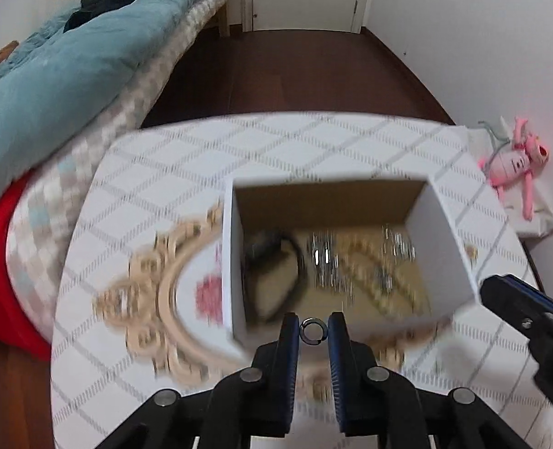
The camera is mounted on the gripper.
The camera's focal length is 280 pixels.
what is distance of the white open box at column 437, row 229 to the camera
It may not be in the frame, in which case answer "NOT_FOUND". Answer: The white open box at column 437, row 229 lies at roughly 21 centimetres from the camera.
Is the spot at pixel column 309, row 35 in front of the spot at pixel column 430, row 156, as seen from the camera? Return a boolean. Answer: False
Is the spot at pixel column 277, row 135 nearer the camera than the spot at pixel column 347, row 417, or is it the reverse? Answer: Of the spot at pixel column 277, row 135 and the spot at pixel column 347, row 417, the lower depth value goes to the spot at pixel column 347, row 417.
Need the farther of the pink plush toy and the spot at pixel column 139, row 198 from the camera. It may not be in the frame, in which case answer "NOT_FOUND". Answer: Out of the pink plush toy and the spot at pixel column 139, row 198, the one further from the camera is the pink plush toy.
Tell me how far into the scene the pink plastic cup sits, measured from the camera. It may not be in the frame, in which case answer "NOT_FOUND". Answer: NOT_FOUND
